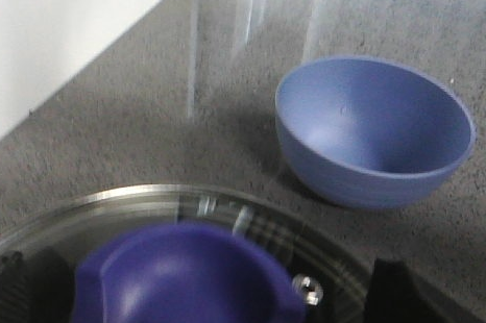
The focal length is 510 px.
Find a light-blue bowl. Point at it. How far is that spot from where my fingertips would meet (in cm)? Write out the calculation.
Where the fingertips would meet: pixel (201, 292), depth ≈ 11.6 cm
Light-blue bowl: pixel (372, 132), depth ≈ 45.7 cm
Forward = object depth - fingertip depth = 45.7 - 11.6 = 34.1 cm
Right of the fingertips ≈ 15.1 cm
Down from the fingertips ≈ -4.5 cm
Total distance = √(forward² + right² + down²) = √(34.1² + 15.1² + (-4.5)²) = 37.6 cm
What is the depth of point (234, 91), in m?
0.52
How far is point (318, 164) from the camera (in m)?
0.37
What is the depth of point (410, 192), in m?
0.37
